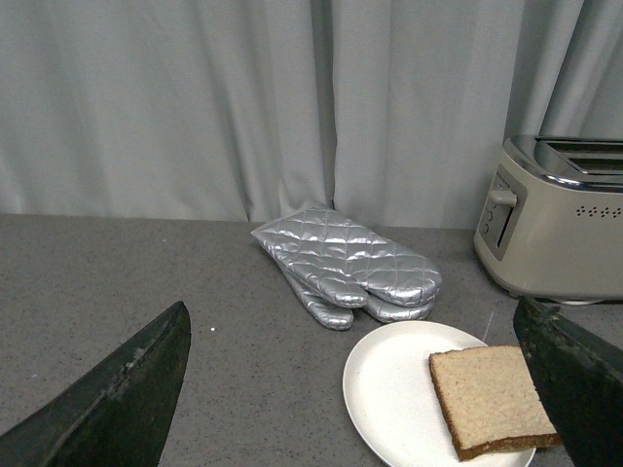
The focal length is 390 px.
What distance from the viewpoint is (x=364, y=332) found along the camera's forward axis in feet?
1.596

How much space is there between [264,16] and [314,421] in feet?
1.651

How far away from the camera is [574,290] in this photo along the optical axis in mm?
513

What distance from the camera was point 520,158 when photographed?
0.488 metres

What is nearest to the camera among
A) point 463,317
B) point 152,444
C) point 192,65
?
point 152,444

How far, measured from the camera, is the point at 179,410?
1.258 feet

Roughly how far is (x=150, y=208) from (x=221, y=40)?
318mm

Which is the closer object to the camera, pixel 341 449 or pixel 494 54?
pixel 341 449

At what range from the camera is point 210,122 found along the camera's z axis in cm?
60.2

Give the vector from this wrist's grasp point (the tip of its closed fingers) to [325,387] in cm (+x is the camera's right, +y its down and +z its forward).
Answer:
(0.5, 14.0, 31.1)

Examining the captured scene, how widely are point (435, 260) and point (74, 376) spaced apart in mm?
508

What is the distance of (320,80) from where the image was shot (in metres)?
0.573

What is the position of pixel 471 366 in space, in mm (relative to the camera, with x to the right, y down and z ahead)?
(174, 138, 418)

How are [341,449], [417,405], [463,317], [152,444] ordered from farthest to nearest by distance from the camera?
1. [463,317]
2. [417,405]
3. [341,449]
4. [152,444]

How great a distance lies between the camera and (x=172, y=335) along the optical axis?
0.086m

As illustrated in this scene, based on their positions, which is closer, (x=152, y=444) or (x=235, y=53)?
(x=152, y=444)

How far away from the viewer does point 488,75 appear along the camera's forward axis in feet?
1.792

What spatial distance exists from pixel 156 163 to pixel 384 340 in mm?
466

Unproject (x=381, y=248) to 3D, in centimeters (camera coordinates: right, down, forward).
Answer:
(10.3, 1.4, 57.1)

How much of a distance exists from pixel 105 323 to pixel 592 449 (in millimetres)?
514

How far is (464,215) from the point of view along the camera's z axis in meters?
0.678

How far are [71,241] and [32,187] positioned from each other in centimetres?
14.3

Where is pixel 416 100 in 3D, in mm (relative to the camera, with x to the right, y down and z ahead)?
(159, -210, 586)

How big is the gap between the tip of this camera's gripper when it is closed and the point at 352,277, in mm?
424

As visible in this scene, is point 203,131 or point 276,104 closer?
point 276,104

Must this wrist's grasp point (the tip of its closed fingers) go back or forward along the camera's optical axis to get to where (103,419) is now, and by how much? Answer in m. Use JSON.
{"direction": "back", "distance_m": 0.038}

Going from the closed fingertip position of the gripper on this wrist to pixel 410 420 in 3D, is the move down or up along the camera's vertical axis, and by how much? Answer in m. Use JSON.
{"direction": "down", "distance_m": 0.162}
